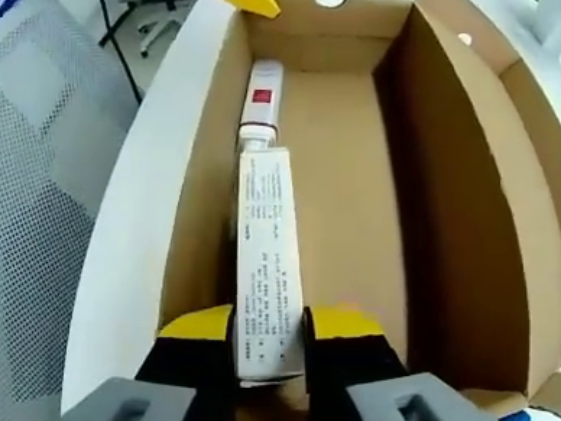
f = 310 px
Question: In terms of width, is the small white carton @ <271, 346> larger than 5 centimetres? Answer in JSON.
Answer: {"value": false}

Question: Left or right: which way does the box @ <447, 219> travel to reach the small white carton @ <271, 346> in this shot? Answer in JSON.
Answer: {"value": "left"}

Question: When the small white carton @ <271, 346> is moved over to the box @ <447, 219>, does it end up farther from the camera or closer to it? Answer in JSON.
Answer: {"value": "farther"}

